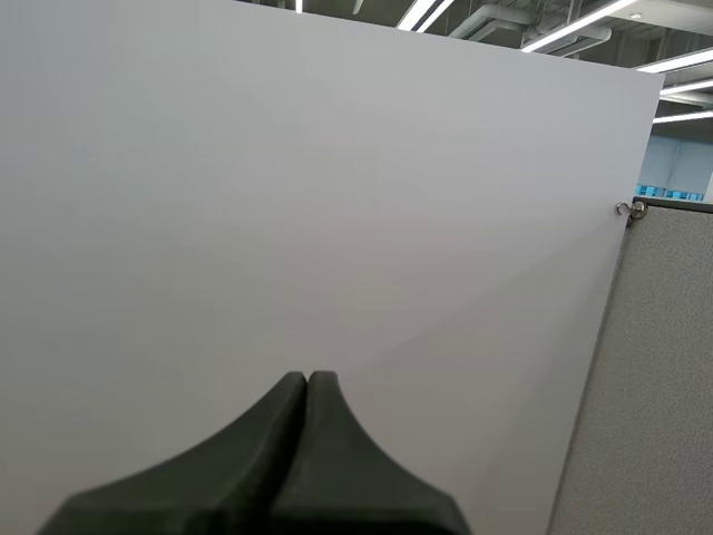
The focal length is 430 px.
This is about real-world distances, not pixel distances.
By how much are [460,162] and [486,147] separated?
0.105 ft

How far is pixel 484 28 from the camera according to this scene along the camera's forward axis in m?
3.798

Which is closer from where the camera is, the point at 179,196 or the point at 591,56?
the point at 179,196

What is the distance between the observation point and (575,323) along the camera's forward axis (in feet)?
1.808

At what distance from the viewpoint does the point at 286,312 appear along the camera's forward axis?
0.499 metres

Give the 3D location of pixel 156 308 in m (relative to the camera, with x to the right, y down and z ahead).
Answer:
(-0.226, 0.040, 0.478)

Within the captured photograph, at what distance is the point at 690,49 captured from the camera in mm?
3370

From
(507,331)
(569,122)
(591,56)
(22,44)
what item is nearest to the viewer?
(22,44)

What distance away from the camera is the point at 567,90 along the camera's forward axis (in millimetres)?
463

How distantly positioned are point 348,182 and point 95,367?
0.356 metres

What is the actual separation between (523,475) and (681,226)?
15.25 inches

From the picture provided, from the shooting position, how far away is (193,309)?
48.3 cm

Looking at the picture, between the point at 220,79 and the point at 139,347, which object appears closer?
the point at 220,79

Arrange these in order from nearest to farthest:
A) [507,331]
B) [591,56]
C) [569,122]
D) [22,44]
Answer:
[22,44]
[569,122]
[507,331]
[591,56]

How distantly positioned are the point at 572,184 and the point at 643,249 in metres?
0.118

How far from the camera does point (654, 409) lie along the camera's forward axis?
489mm

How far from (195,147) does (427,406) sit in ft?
1.351

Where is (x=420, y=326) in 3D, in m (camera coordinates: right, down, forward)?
(0.074, 0.066, 0.525)

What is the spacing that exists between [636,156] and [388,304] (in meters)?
0.334

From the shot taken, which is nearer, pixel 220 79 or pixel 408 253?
pixel 220 79

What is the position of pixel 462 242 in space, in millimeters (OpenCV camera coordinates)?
(120, -34, 501)

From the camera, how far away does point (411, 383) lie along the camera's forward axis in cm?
54.6

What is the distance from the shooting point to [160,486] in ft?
0.178
